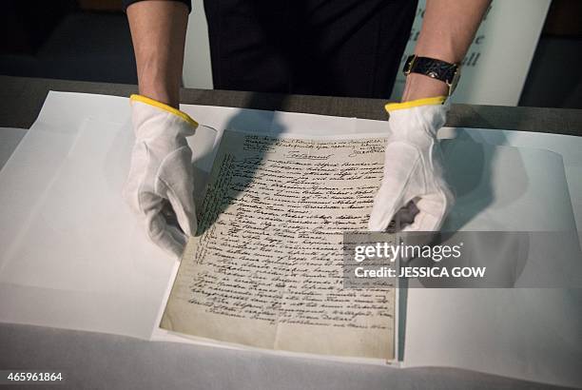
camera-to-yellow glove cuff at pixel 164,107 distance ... 0.718 m
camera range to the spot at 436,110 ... 0.722 m
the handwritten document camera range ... 0.729 m
